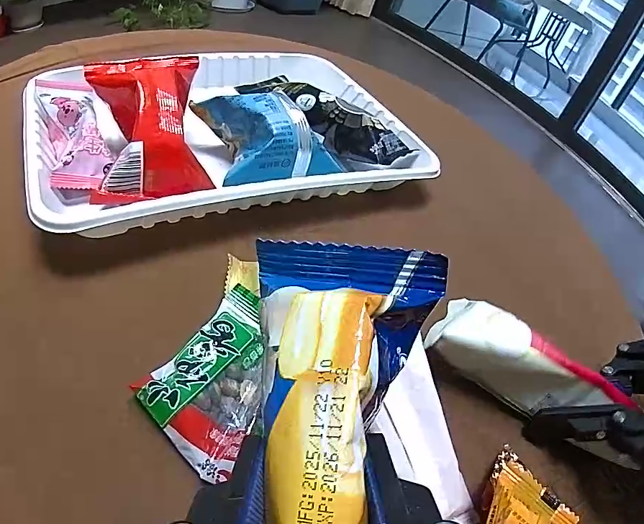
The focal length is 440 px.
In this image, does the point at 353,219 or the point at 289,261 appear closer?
the point at 289,261

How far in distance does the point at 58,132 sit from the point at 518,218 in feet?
1.161

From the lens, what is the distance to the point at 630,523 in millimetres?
181

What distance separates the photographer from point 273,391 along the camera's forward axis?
112mm

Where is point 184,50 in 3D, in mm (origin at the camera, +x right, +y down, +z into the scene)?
(-148, -240, 438)

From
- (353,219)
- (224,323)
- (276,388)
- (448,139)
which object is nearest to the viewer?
(276,388)

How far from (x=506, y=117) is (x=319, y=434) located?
8.203 ft

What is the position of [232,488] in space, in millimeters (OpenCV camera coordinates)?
(-20, 49, 88)

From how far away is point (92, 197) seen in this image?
226 millimetres

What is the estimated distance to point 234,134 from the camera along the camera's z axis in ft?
0.920

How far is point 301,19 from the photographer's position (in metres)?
2.369

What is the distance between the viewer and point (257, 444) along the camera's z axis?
104mm

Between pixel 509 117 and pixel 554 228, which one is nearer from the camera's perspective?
pixel 554 228

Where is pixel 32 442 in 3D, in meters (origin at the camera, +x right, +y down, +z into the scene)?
(-0.124, 0.071, 0.147)

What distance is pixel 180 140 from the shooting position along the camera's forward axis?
241 millimetres

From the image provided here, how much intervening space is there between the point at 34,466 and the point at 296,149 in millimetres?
217

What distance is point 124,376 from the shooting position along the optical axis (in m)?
0.180

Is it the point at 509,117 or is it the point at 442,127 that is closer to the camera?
the point at 442,127

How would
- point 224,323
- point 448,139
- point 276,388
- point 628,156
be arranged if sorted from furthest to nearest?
point 628,156 > point 448,139 > point 224,323 > point 276,388

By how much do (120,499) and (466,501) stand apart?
147 mm

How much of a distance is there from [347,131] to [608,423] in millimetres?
256

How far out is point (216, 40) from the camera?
0.484 m

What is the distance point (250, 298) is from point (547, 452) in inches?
6.99
